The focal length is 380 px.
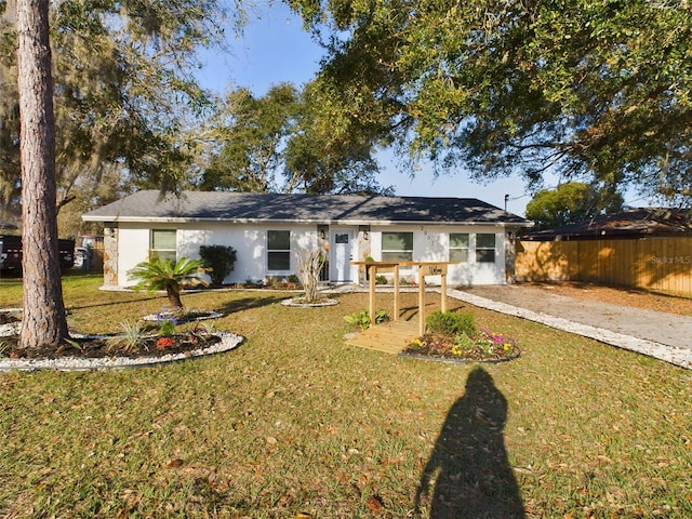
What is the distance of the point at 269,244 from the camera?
1416 cm

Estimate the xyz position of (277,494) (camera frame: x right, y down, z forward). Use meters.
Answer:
(-0.44, 1.52, 2.43)

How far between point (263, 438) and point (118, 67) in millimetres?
7909

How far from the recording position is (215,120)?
11.2m

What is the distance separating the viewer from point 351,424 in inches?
133

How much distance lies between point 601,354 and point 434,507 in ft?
15.0

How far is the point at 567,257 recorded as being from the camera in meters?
17.8

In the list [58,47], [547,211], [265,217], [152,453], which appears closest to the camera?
[152,453]

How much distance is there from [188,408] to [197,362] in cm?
137

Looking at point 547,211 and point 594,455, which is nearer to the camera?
point 594,455

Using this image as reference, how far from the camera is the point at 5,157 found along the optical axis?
25.2 feet

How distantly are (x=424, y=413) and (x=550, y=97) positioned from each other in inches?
207

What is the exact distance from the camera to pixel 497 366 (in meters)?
4.95

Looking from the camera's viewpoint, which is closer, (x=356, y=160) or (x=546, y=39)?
(x=546, y=39)

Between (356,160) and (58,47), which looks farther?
(356,160)

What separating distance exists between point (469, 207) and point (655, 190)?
7.49 m

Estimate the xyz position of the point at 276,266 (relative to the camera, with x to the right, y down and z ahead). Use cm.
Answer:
(-262, 26, 1415)

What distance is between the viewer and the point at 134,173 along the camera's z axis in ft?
30.2

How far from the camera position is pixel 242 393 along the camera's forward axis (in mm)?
4004

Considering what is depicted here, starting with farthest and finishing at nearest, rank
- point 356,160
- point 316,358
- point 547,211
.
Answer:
1. point 547,211
2. point 356,160
3. point 316,358

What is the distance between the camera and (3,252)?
1591cm

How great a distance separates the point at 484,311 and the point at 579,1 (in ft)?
20.3

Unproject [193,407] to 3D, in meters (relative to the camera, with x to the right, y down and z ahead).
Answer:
(-1.47, 1.42, 3.62)
